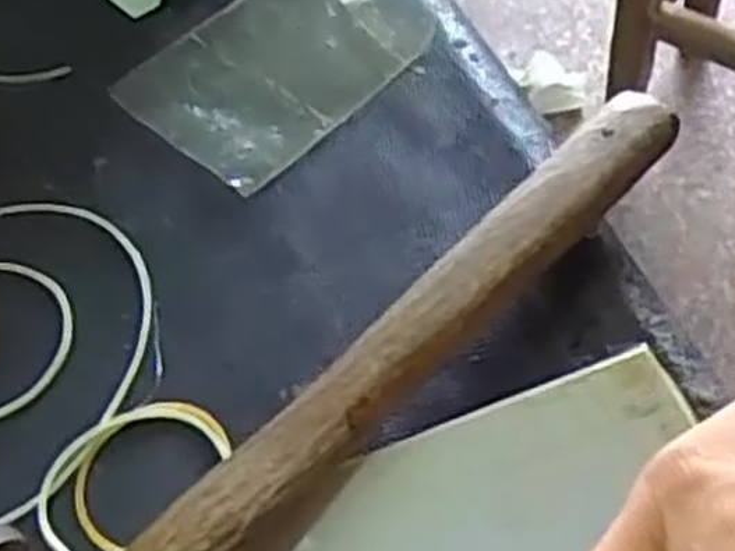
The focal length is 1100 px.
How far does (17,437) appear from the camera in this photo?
1.033 ft

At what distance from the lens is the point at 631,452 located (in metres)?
0.272

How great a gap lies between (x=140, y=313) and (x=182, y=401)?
3.6 cm

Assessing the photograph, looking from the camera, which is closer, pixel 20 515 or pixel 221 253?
pixel 20 515

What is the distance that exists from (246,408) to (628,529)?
125 mm

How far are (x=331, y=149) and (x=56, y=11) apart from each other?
0.126 m

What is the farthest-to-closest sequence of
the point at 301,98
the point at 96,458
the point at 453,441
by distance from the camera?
1. the point at 301,98
2. the point at 96,458
3. the point at 453,441

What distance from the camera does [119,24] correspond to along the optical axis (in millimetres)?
403

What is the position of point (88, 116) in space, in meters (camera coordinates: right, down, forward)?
(-0.097, -0.055, 0.378)

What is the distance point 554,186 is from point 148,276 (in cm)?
12.8

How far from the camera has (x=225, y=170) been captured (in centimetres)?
36.1

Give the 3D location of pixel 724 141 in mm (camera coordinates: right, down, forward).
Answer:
(414, -156, 1275)

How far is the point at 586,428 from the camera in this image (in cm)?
27.7

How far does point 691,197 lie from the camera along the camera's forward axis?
1233 mm

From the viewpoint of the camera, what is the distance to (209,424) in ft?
1.021

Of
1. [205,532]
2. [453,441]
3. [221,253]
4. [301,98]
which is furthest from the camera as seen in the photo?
[301,98]

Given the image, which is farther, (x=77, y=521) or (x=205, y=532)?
(x=77, y=521)

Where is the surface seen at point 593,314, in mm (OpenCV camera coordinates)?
(65, 11, 318)

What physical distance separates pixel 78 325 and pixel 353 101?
122mm

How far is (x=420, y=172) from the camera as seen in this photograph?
35.6cm

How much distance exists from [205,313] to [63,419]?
5.1cm

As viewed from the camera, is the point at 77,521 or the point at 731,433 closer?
the point at 731,433

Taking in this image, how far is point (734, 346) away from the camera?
111.4 centimetres
